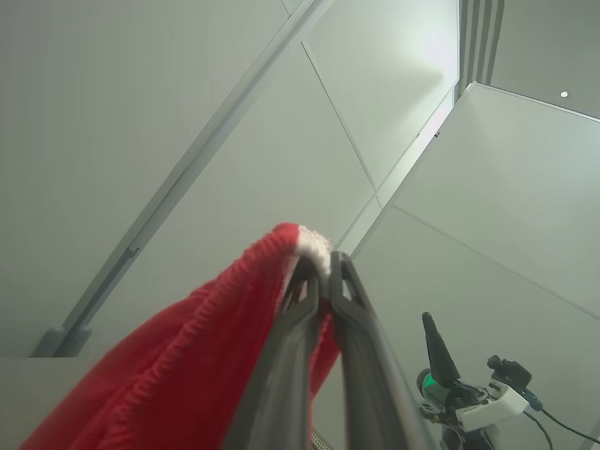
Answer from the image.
Query: How much distance separates the camera from point (299, 99)? Give it in centimeters. No need to be exact.
Result: About 100 cm
Query: is point (518, 252) closer than 200 cm to the camera
Reply YES or NO.
Result: YES
Query: What's the depth to point (243, 137)? Give it in centimeters. No need to be exact.
Result: About 92 cm
Query: Estimate how far point (243, 137) lies from point (10, 88) in the physical scene. Give it in centimeters. No need to be exact.
Result: About 50 cm
